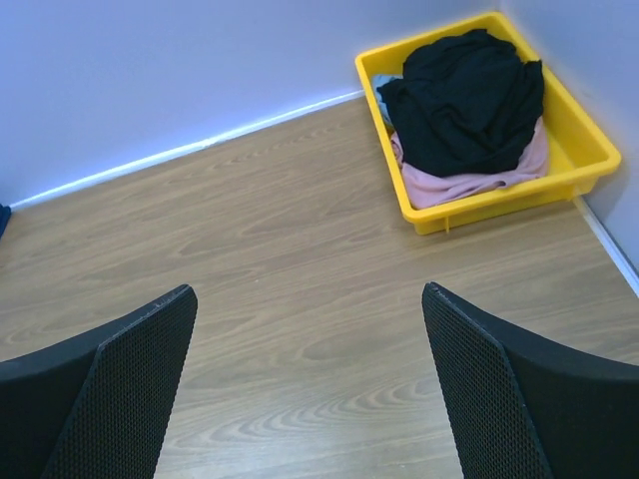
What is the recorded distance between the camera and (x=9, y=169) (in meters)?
0.76

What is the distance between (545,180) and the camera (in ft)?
1.44

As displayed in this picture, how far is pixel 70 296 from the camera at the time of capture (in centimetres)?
63.0

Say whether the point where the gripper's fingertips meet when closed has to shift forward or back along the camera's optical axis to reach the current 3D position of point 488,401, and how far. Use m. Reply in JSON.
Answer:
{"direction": "back", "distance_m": 0.055}

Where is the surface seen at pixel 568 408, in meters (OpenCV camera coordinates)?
(0.040, 0.027, 0.063)

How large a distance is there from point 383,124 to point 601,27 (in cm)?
27.1

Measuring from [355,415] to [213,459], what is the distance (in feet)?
0.55

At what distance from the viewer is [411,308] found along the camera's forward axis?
465 millimetres

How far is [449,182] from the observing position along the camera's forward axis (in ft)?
1.60

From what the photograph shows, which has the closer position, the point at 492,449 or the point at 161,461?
the point at 492,449

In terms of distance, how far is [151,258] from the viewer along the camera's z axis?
2.058 feet

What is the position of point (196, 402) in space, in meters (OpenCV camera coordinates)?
(-0.153, 0.195, 0.472)

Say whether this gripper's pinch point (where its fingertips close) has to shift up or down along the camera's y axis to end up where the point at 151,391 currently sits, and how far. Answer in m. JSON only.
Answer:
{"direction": "down", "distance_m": 0.024}

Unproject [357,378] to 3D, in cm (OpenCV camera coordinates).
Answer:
(4.0, 15.3, 43.6)

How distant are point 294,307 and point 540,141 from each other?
387mm

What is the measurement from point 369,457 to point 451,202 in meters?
0.29

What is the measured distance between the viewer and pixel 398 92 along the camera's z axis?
582mm

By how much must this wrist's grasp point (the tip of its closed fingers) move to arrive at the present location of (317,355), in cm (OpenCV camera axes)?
(0.0, 11.5, 31.5)

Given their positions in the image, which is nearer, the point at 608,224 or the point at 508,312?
the point at 508,312

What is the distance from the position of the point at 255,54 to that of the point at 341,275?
40.7 cm

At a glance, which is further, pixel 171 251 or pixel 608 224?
pixel 171 251

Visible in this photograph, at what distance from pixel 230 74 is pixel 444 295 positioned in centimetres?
65.4

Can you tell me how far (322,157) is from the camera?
64.8 cm

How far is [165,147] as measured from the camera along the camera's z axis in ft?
2.54

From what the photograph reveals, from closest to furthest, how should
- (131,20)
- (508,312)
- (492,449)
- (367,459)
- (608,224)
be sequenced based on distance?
1. (492,449)
2. (367,459)
3. (508,312)
4. (608,224)
5. (131,20)

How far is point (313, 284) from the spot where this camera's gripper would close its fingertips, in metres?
0.37

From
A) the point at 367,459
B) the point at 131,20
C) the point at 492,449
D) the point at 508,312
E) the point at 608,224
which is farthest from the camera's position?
the point at 131,20
